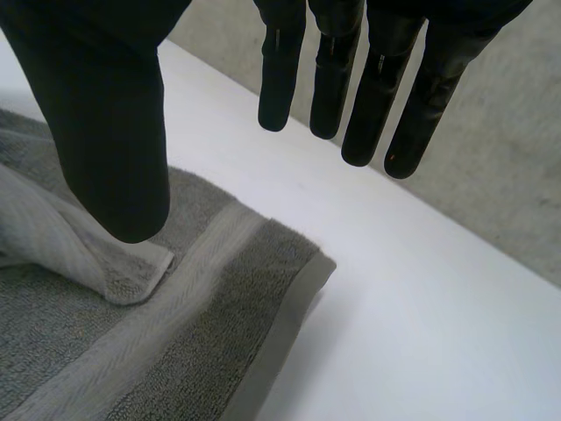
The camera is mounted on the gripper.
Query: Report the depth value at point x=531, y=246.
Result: 22.8 inches
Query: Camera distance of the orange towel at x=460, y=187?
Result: not in this picture
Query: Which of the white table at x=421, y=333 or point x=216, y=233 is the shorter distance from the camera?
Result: point x=216, y=233
